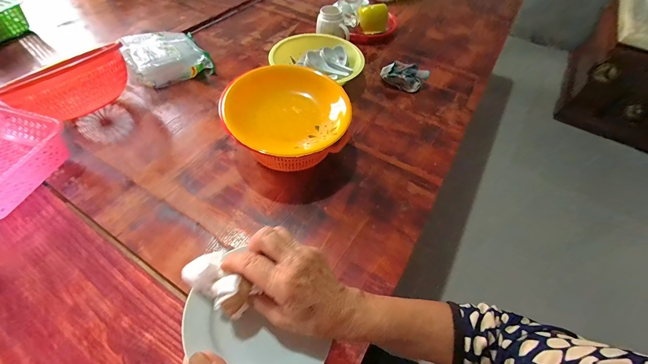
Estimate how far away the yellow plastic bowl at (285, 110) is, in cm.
54.4
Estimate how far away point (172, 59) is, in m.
0.733
